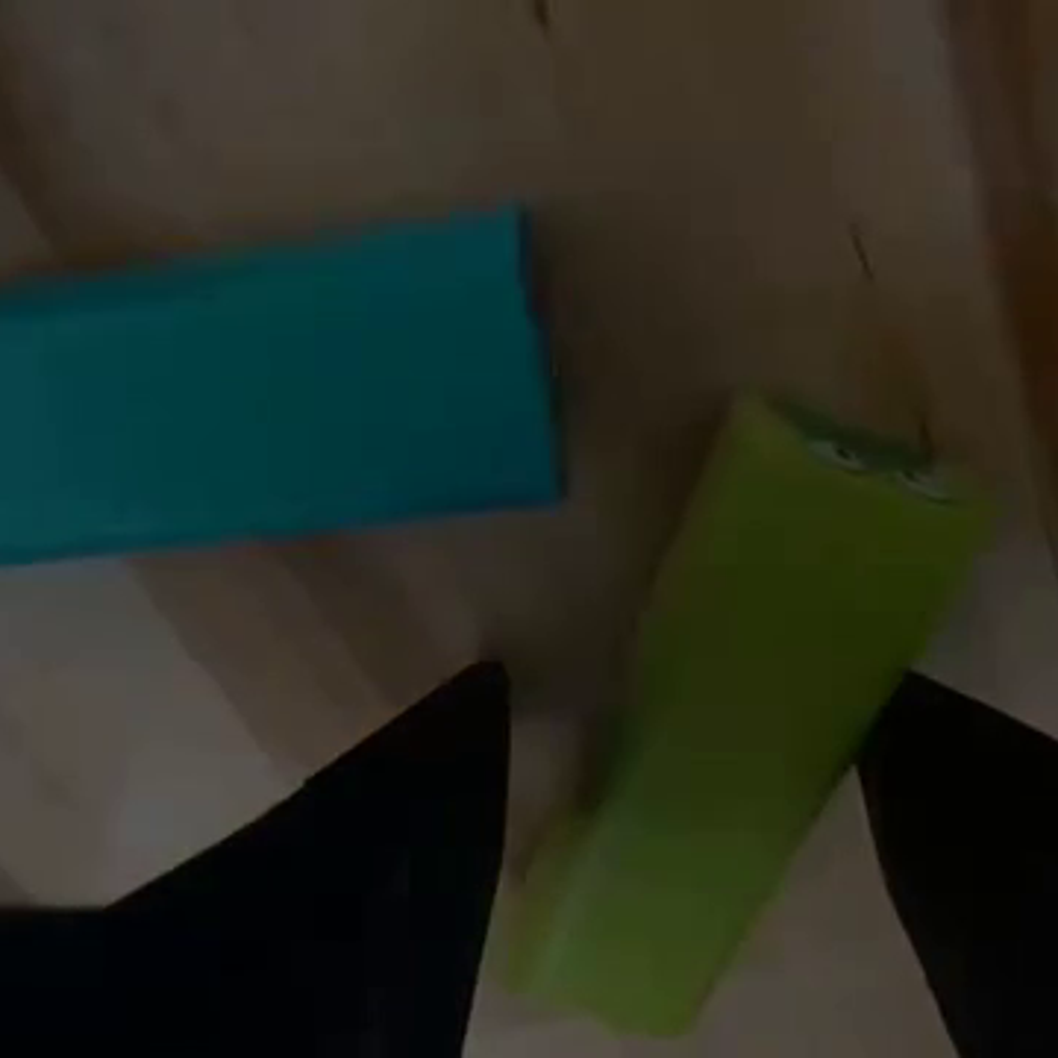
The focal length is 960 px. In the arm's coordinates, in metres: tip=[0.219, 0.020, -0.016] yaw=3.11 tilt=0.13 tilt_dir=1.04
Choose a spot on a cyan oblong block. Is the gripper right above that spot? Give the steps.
Cyan oblong block: at (130, 398)
Going straight down, the gripper lands at: (691, 703)
Error right in the picture: about -0.042 m
Error up in the picture: about 0.045 m
Picture right, in the arm's axes = (cos(yaw), sin(yaw)) = (cos(3.11), sin(3.11)) = (-1.000, 0.032)
Picture up, in the arm's axes = (-sin(yaw), cos(yaw)) = (-0.032, -1.000)
Move = error right * picture right + error up * picture up = -0.042 * (-1.000, 0.032) + 0.045 * (-0.032, -1.000) = (0.041, -0.046) m
Target = tip + move = (0.219, 0.020) + (0.041, -0.046) = (0.260, -0.026) m
Length of the move = sqrt(0.041^2 + (-0.046)^2) = 0.062 m
Lined up (within 0.02 m)? 0.062 >= 0.02, so no
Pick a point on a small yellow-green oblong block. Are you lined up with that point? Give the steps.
Small yellow-green oblong block: at (745, 692)
Going straight down, the gripper lands at: (691, 703)
Error right in the picture: about 0.004 m
Error up in the picture: about 0.014 m
Picture right, in the arm's axes = (cos(yaw), sin(yaw)) = (cos(3.11), sin(3.11)) = (-1.000, 0.032)
Picture up, in the arm's axes = (-sin(yaw), cos(yaw)) = (-0.032, -1.000)
Move = error right * picture right + error up * picture up = 0.004 * (-1.000, 0.032) + 0.014 * (-0.032, -1.000) = (-0.004, -0.014) m
Target = tip + move = (0.219, 0.020) + (-0.004, -0.014) = (0.215, 0.006) m
Length of the move = sqrt((-0.004)^2 + (-0.014)^2) = 0.015 m
Lined up (within 0.02 m)? 0.015 < 0.02, so yes
